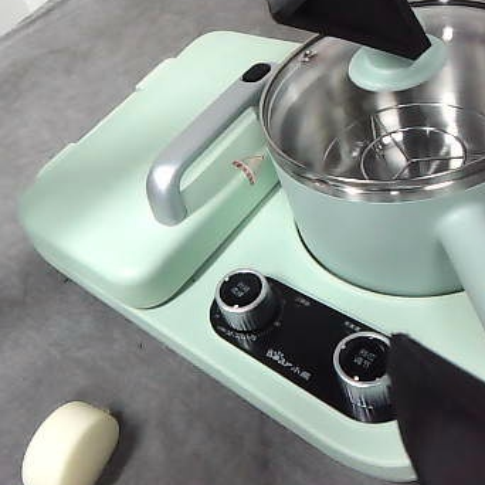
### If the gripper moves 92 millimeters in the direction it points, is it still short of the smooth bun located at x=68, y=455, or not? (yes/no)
yes

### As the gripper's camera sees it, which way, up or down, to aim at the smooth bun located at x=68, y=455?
down

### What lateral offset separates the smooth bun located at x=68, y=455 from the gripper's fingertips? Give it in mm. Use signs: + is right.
-69

